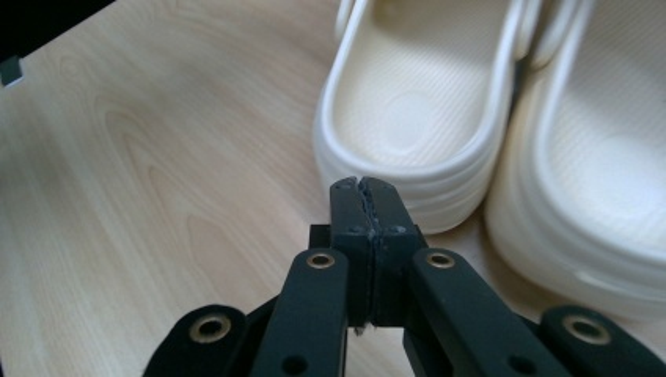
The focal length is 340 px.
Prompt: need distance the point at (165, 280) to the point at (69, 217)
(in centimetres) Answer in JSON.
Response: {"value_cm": 10.0}

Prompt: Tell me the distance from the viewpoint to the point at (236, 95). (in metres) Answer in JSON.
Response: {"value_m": 0.267}

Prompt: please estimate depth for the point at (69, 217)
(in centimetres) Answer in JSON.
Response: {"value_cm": 23.6}

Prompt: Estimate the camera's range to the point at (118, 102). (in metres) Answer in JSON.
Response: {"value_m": 0.291}

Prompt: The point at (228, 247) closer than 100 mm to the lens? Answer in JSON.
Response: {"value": false}

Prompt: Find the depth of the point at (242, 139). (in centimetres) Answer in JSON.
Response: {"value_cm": 24.1}

